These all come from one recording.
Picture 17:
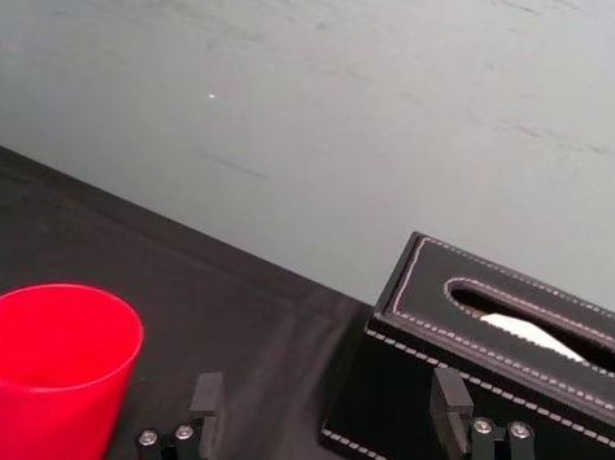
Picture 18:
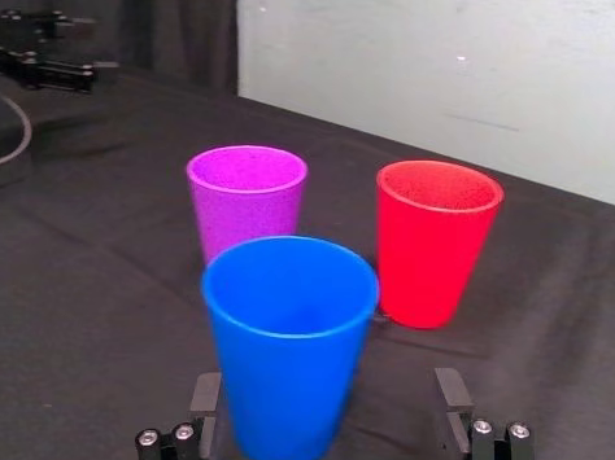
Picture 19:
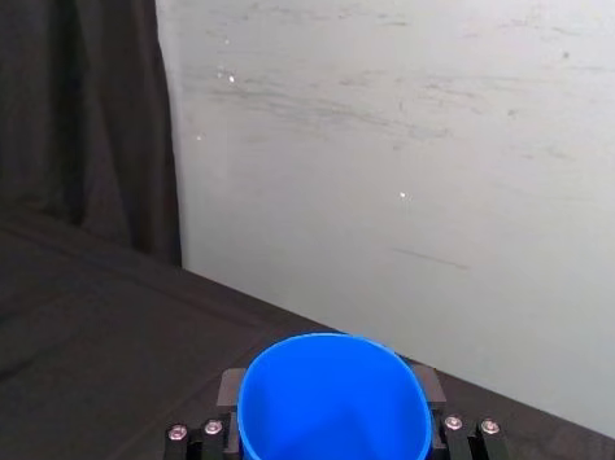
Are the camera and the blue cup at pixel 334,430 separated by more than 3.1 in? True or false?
True
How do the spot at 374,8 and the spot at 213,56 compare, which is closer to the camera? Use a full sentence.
Between the spot at 374,8 and the spot at 213,56, the one closer to the camera is the spot at 374,8.
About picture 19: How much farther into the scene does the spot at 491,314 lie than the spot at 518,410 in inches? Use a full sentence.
The additional distance from the camera to the spot at 491,314, beyond the spot at 518,410, is 12.5 in.
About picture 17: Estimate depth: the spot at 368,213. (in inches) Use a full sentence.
Judging by eye, the spot at 368,213 is 28.5 in from the camera.
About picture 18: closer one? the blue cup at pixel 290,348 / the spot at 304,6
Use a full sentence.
The nearer to the camera, of the blue cup at pixel 290,348 and the spot at 304,6, is the blue cup at pixel 290,348.
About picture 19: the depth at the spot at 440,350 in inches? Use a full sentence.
The distance from the camera to the spot at 440,350 is 31.4 in.
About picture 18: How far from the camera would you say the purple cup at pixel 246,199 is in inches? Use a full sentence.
The purple cup at pixel 246,199 sits 9.9 in from the camera.
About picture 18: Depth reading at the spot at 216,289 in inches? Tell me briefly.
The spot at 216,289 is at a depth of 7.6 in.
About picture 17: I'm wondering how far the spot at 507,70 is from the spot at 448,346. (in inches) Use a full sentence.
Between the spot at 448,346 and the spot at 507,70, the distance is 18.7 in.
